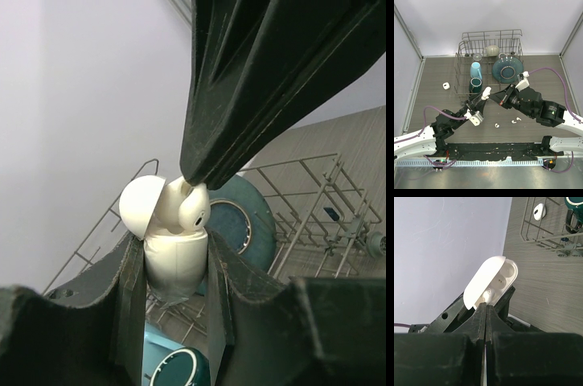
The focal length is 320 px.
Pixel (195, 336) and the earbud at (192, 208) differ in depth, and the closer of them is the earbud at (192, 208).
As far as I can tell, the open case at (173, 257) is 11cm from the camera.
As far as I can tell, pixel (264, 64) is 9cm from the camera.
From where the picture was taken, pixel (329, 57) is about 10cm away.
Looking through the camera, pixel (33, 141) is about 65cm away.
